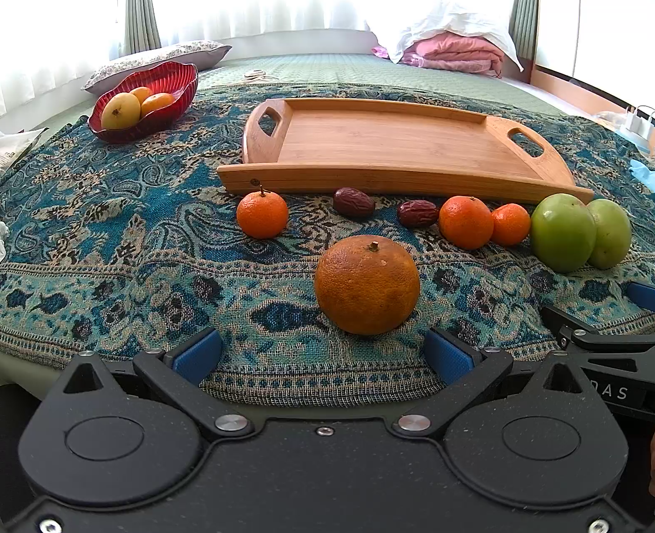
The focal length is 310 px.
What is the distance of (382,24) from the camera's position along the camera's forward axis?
3.852 ft

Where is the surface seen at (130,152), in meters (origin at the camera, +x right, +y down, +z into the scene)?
(-0.278, -0.159, 0.356)

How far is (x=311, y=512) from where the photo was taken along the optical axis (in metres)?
0.038

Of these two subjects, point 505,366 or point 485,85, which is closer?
point 505,366

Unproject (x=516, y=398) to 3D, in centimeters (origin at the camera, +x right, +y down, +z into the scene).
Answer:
(4.8, 3.4, 6.3)

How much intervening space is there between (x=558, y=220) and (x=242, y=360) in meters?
0.218

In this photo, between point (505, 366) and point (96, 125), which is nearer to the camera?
point (505, 366)

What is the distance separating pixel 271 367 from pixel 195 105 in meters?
0.558

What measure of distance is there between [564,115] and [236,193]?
1033 millimetres

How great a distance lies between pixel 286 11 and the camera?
1.244 metres

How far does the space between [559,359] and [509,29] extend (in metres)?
2.069

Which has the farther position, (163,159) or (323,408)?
(163,159)

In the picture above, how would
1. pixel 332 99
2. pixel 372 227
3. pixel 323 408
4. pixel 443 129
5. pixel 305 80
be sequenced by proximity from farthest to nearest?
pixel 305 80
pixel 332 99
pixel 443 129
pixel 372 227
pixel 323 408

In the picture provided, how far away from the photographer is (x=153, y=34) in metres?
1.148

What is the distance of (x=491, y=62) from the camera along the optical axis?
1.127 metres

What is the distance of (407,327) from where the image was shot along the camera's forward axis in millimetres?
154

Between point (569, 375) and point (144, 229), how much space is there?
0.883 ft

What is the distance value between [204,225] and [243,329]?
0.100 meters

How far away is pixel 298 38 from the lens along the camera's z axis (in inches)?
53.81

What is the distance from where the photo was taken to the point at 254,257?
0.193 meters

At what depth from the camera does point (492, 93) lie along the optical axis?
0.793 metres

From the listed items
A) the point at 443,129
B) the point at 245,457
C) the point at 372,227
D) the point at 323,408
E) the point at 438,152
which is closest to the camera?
the point at 245,457

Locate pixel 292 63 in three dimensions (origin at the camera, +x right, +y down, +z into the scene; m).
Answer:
(-0.141, -0.810, 1.058)
